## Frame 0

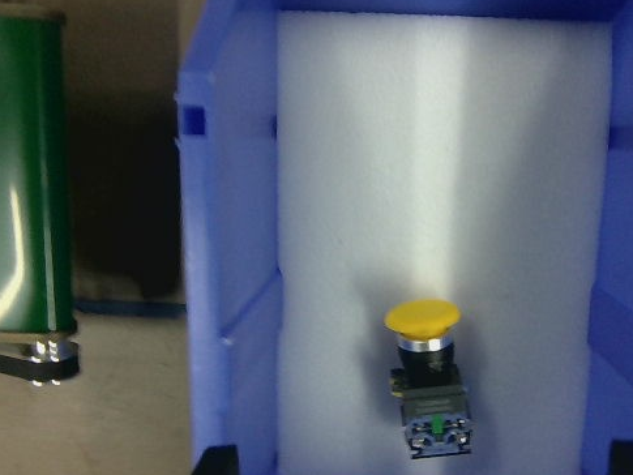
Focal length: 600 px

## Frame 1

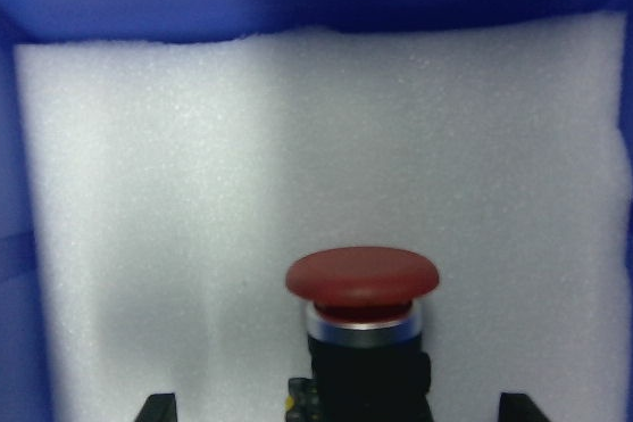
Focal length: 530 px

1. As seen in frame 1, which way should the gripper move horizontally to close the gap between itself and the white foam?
Left
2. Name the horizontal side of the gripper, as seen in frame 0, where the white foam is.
Right
